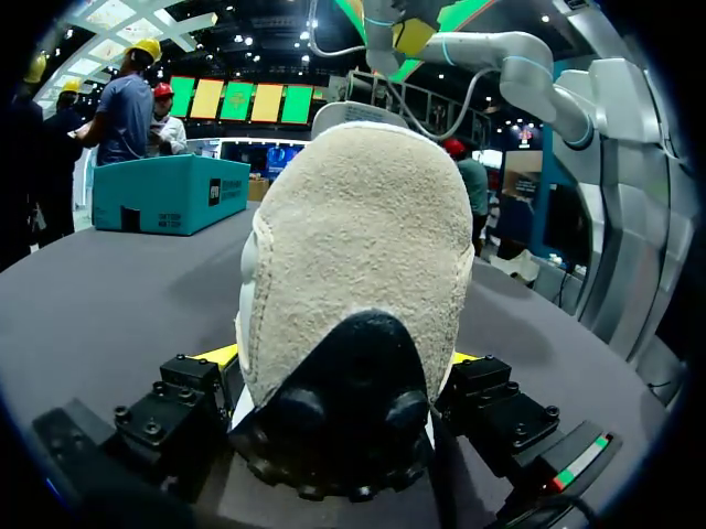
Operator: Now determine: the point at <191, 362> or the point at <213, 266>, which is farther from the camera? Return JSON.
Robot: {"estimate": "point at <213, 266>"}
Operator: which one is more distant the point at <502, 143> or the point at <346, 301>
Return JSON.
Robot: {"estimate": "point at <502, 143>"}
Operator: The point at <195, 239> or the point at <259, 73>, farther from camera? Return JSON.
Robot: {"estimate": "point at <259, 73>"}
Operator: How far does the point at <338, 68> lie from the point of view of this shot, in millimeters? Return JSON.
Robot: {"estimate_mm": 3850}
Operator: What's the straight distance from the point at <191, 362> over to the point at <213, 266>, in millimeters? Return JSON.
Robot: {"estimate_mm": 209}
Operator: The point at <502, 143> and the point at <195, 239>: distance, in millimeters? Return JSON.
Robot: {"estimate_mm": 4908}
